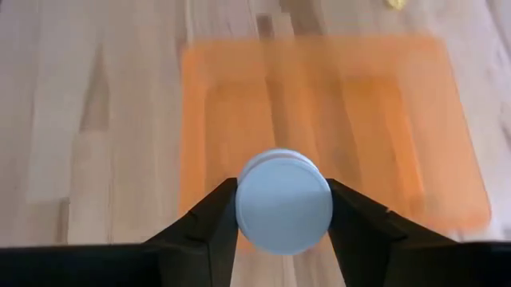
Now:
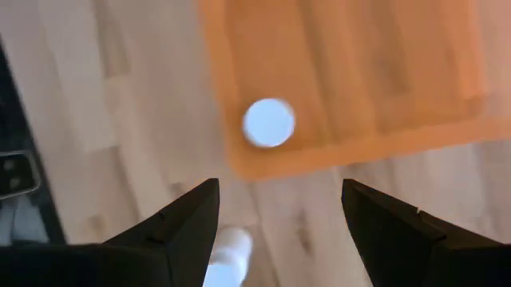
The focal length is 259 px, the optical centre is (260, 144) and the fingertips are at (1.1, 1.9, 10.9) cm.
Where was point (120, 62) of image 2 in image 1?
[99, 120]
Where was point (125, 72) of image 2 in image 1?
[102, 129]
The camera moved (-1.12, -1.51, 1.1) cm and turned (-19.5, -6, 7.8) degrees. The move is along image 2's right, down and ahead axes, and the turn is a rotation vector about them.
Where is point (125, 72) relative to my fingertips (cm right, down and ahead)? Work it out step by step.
Same point in image 1: (102, 129)
Lens distortion: small, but the shift is too small to rely on once the turn is undone
Estimated depth ≈ 27.9 cm
Right of the camera ≈ -14.7 cm
Down from the camera ≈ -7.9 cm
From the fingertips = (right, down, depth) - fingertips = (-14.7, -7.9, 27.9) - (1.1, 1.9, 10.9) = (-15.8, -9.8, 17.0) cm
Between the fingers? no
